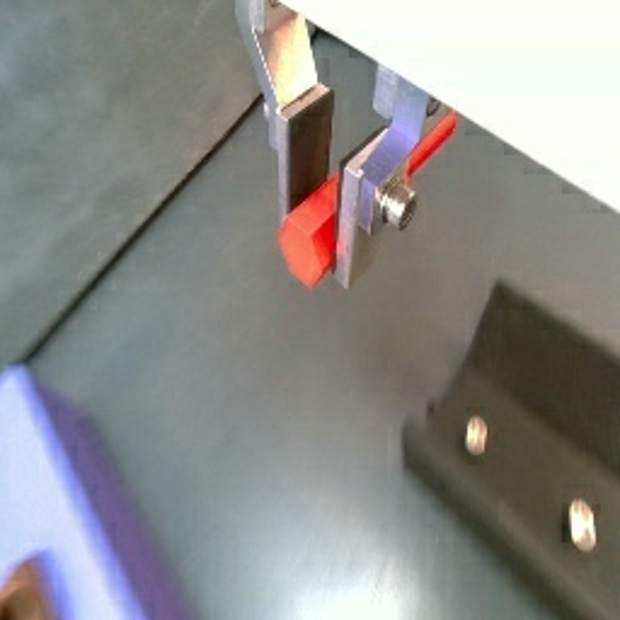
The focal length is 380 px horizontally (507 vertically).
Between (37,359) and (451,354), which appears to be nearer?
(451,354)

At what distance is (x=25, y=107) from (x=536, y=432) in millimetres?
402

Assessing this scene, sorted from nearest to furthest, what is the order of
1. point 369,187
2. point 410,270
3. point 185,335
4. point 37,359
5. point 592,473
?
point 369,187
point 592,473
point 410,270
point 185,335
point 37,359

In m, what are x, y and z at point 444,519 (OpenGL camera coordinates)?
(0.073, -0.080, -0.193)

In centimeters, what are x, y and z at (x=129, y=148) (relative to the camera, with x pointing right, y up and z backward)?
(-15.4, 11.0, -33.6)

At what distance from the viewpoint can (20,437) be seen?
0.213 m

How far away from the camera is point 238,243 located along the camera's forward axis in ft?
1.022

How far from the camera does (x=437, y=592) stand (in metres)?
0.181

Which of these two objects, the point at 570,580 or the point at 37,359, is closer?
the point at 570,580

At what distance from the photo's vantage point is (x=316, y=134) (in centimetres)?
14.1

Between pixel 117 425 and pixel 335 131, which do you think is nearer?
pixel 117 425

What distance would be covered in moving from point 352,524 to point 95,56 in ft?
1.136

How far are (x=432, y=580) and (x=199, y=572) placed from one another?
12.5 cm

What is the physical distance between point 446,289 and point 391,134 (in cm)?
15.7

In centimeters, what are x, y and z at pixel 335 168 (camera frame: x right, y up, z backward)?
(2.8, 9.1, -32.0)

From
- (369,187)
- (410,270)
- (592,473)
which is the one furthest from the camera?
(410,270)

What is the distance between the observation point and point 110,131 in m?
0.329

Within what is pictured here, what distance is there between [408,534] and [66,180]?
1.080ft

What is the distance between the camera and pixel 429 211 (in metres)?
0.276

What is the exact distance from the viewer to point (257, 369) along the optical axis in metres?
0.257

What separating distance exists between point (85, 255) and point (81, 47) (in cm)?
13.3

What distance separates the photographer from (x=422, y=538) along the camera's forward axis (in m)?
0.192

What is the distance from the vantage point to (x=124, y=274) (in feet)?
1.082
